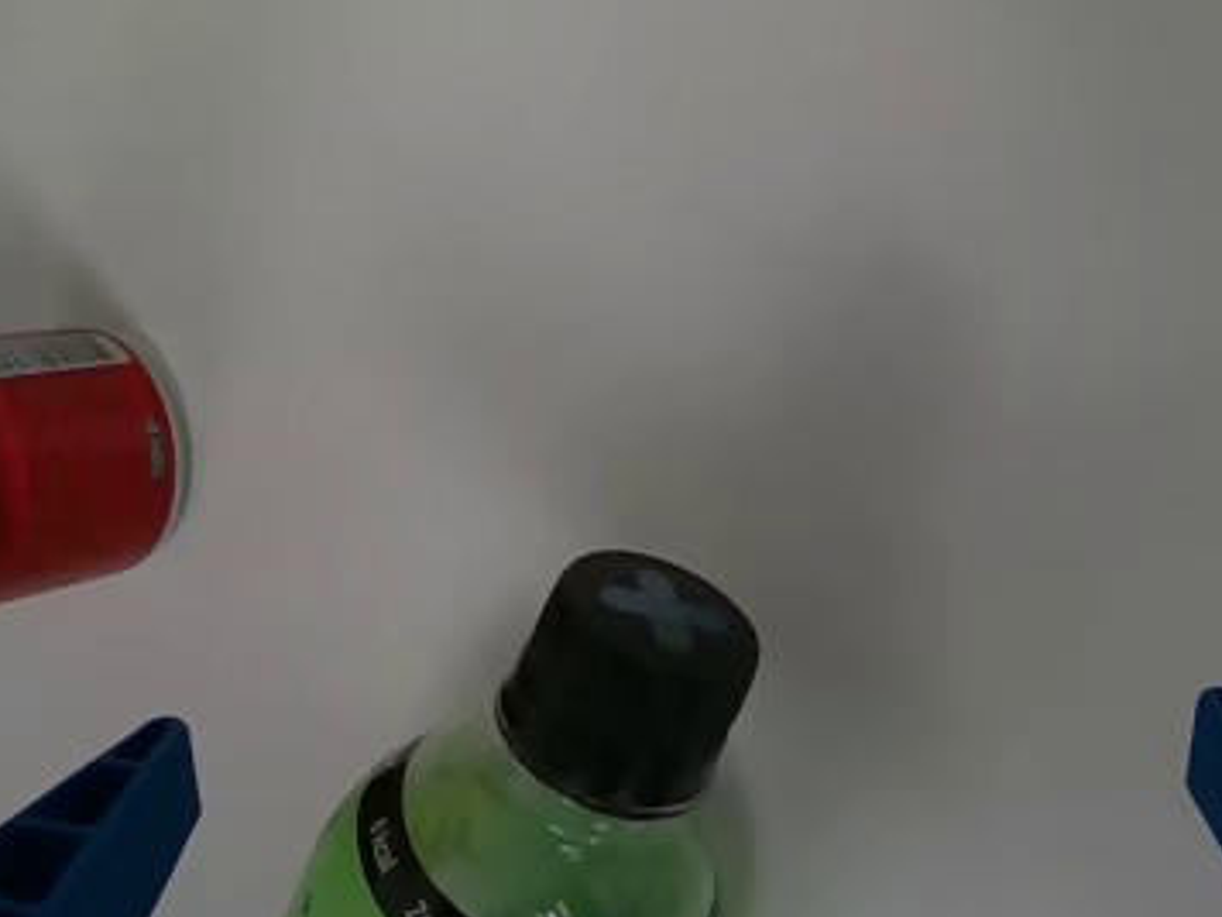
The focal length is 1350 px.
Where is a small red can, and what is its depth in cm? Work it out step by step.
Position in the image: (18, 472)
Edge pixels: (14, 338), (30, 595)
Span in pixels = √((30 − 14)² + (595 − 338)²) = 257 px
Actual span ≈ 5.0 cm
Distance from the camera = focal length × actual span ÷ span in pixels = 1350 × 5.0 ÷ 257 = 26.3 cm
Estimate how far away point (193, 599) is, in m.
0.280
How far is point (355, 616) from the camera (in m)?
0.256
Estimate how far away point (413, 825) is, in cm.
18.5
